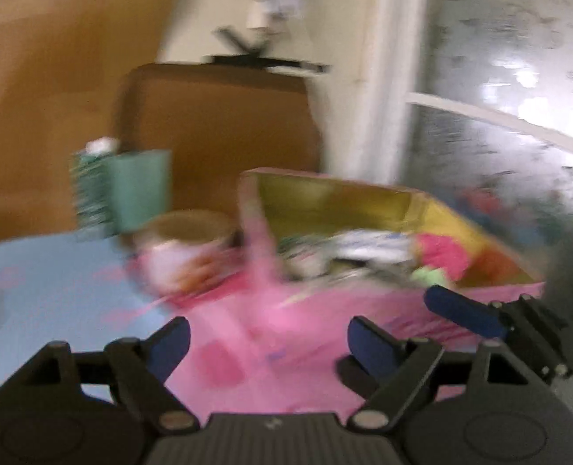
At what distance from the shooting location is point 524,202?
0.43 meters

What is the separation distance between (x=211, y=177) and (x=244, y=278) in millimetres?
230

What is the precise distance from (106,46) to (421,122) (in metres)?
0.57

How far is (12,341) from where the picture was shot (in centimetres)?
18.8

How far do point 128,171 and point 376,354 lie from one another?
379 millimetres

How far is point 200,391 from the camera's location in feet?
0.64

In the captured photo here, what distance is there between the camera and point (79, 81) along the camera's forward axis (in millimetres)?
356

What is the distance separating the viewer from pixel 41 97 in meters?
0.33

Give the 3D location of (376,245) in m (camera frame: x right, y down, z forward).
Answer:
(0.111, 0.016, 0.393)

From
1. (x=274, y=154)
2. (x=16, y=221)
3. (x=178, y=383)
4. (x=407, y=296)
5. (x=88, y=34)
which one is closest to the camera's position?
(x=178, y=383)

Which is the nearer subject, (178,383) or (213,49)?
(178,383)

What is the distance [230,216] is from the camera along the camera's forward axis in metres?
0.54

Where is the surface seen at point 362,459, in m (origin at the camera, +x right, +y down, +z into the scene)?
(0.014, 0.040, 0.046)

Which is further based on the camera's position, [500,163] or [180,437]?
[500,163]

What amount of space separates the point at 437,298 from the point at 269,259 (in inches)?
4.93

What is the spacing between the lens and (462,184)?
1.756 feet

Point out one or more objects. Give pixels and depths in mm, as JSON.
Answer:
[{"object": "round patterned tub", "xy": [186, 252], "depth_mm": 281}, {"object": "striped pack", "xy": [89, 186], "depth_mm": 366}, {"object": "teal box", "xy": [137, 190], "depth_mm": 396}, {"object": "brown board", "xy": [221, 120], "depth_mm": 481}, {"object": "pink bedding", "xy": [265, 361], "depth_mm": 232}, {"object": "open yellow box", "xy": [336, 203], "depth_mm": 518}]

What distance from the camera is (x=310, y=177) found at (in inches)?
19.51
